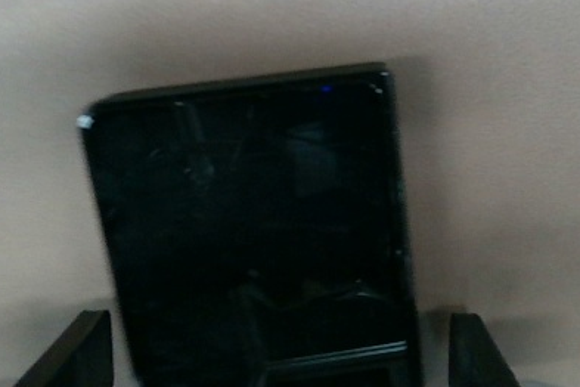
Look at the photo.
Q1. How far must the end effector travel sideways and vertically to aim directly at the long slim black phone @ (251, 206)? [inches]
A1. Jog 0.1 in to the left and 1.8 in up.

